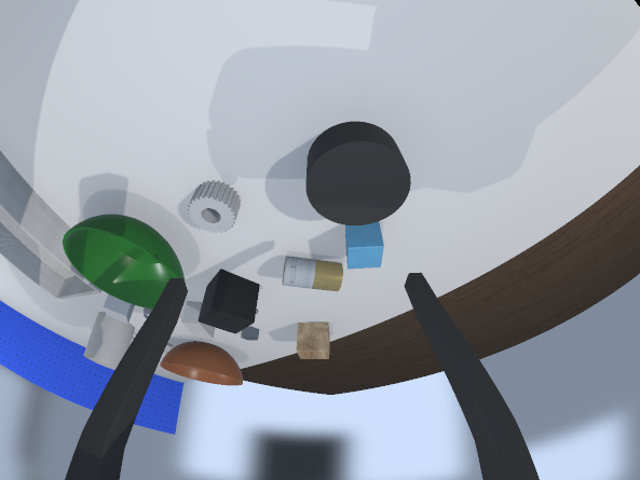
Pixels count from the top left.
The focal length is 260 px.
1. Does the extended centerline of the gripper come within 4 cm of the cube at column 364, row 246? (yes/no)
No
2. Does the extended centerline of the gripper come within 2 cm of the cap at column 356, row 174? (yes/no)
No
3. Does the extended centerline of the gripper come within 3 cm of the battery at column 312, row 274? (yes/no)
No
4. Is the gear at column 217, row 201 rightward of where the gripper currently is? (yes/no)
No
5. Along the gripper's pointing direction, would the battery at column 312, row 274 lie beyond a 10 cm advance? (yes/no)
No
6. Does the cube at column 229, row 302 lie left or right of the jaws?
Left
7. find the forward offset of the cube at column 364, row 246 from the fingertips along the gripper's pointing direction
About 5.9 cm
